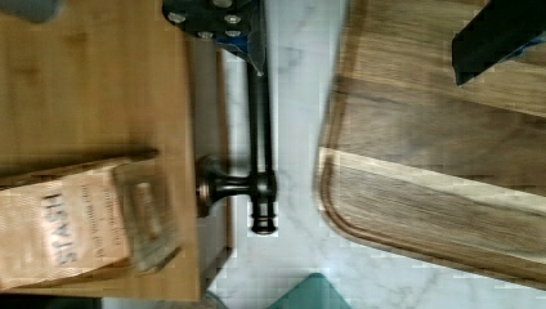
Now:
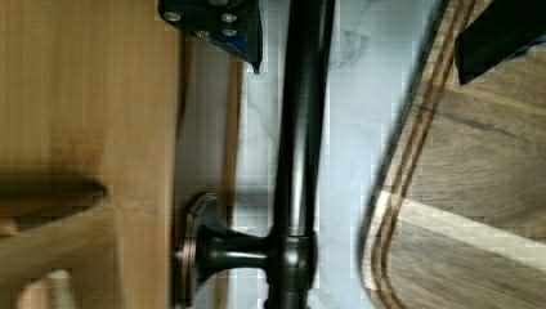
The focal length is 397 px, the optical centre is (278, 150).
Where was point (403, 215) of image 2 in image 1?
[336, 161]
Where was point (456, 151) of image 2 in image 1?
[363, 116]
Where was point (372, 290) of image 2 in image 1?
[323, 211]
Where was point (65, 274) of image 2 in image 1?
[147, 185]
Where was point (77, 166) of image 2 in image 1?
[142, 141]
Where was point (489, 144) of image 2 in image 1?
[383, 110]
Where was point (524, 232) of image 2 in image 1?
[412, 163]
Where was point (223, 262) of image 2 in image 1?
[224, 191]
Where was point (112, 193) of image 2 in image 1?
[161, 153]
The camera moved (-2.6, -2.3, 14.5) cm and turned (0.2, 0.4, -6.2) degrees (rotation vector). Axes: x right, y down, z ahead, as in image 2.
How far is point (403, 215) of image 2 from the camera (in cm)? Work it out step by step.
Same point in image 1: (336, 161)
Lens distortion: small
With the camera's turn undone = (336, 161) rotated by (-0.2, -0.4, 6.2) degrees = (332, 168)
Disparity in x = 332 - 403 = -71 px
Pixels from centre = 332 - 278 = 54 px
Depth = (focal length * move right - pixels from centre * move ahead) / disparity = (397 * (-2.6) - 54 * 14.5) / (-71) = (-1032.2 - 783) / (-71) = -1815.2 / (-71) = 25.6 cm
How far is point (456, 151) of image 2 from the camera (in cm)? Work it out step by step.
Same point in image 1: (363, 116)
Lens distortion: small
With the camera's turn undone = (363, 116) rotated by (-0.2, -0.4, 6.2) degrees = (363, 127)
Disparity in x = 363 - 456 = -93 px
Pixels from centre = 363 - 278 = 85 px
Depth = (focal length * move right - pixels from centre * move ahead) / disparity = (397 * (-2.6) - 85 * 14.5) / (-93) = (-1032.2 - 1232.5) / (-93) = -2264.7 / (-93) = 24.4 cm
